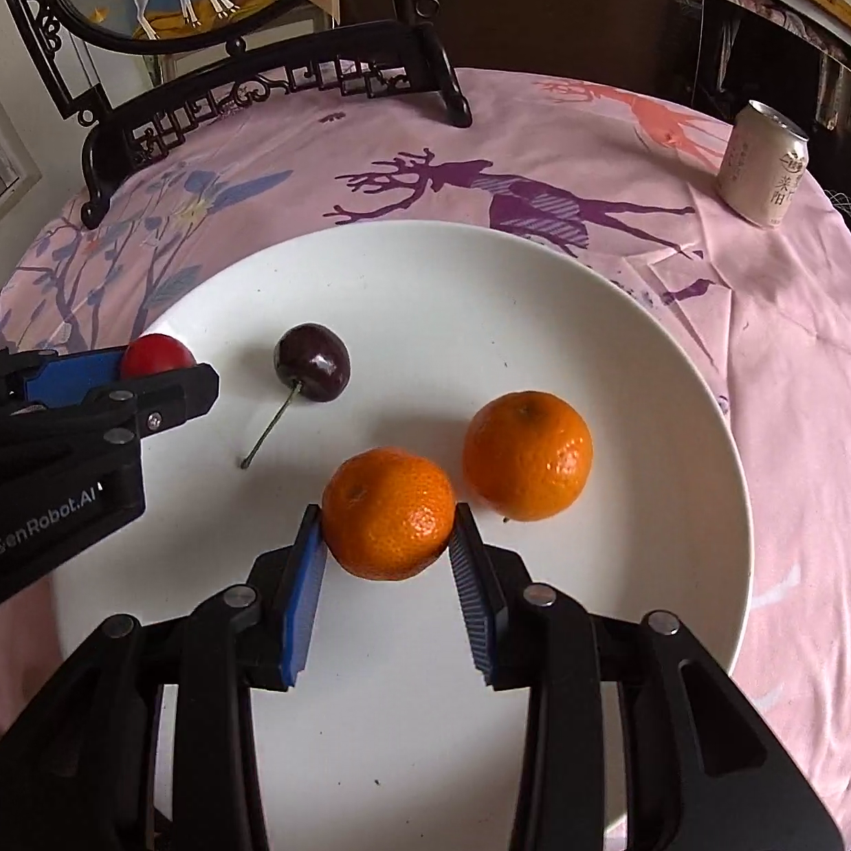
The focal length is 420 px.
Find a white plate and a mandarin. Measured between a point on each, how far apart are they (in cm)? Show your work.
White plate: pixel (390, 747), depth ≈ 10.5 cm
Mandarin: pixel (390, 505), depth ≈ 10.2 cm
Difference across the image ≈ 8.6 cm
Depth difference = 10.5 - 10.2 = 0.3 cm
Straight-line distance = √(difference across the image² + depth difference²) = √(8.6² + 0.3²) = 8.6 cm
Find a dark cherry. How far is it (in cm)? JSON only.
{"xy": [310, 356], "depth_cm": 15.2}
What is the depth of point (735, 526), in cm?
9.8
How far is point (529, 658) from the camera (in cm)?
6.2
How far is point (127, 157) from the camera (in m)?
0.332
